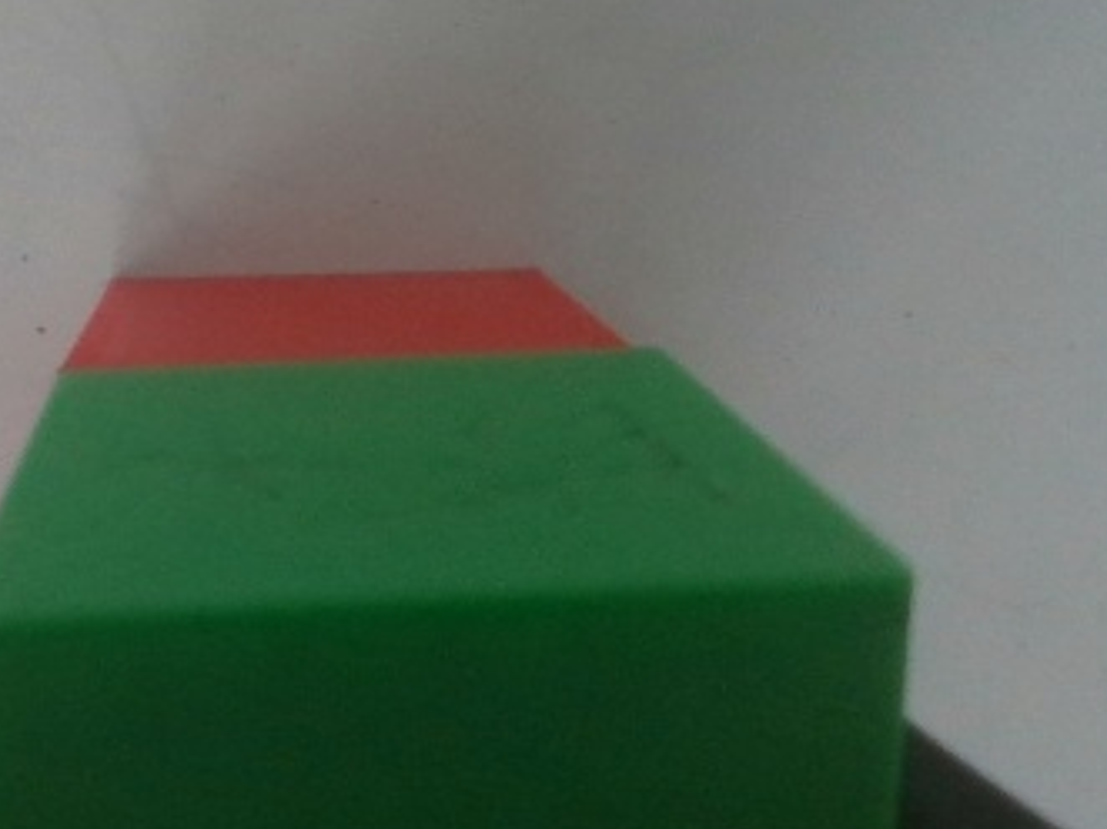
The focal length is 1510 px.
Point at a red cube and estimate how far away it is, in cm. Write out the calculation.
Position in the image: (332, 319)
Opposite edges: (87, 325), (585, 310)
Size in the image = √((585 − 87)² + (325 − 310)²) = 498 px
Actual size ≈ 5.3 cm
Distance from the camera = focal length × actual size / size in the image = 1510 × 5.3 / 498 = 16.1 cm
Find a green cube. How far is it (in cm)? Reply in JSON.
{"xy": [433, 650], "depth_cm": 8.4}
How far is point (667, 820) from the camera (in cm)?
8.7
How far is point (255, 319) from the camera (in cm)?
15.7
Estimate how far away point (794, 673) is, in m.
0.088
